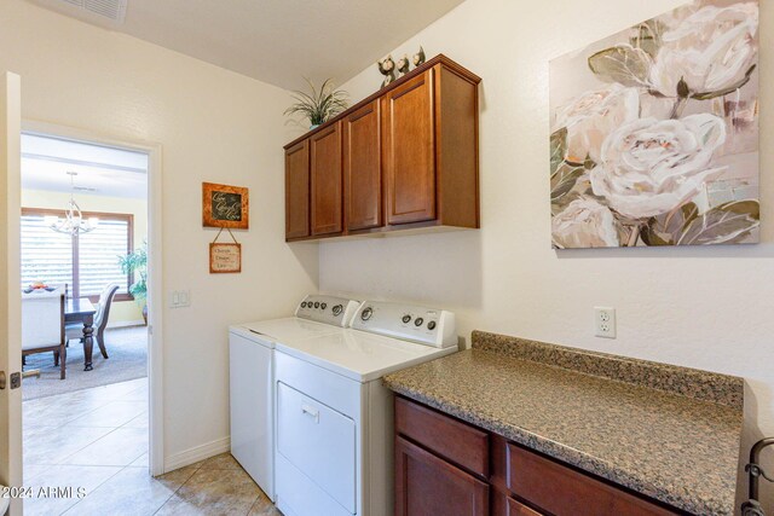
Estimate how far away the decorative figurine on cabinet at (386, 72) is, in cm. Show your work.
Edges: (384, 57), (389, 84)
Real span ~ 15.7 cm
Apparent span = sqrt((389 - 384)**2 + (84 - 57)**2) = 27 px
Focal length ~ 350 px
Distance = focal length * real span / apparent span = 350 * 15.7 / 27 = 203.5 cm
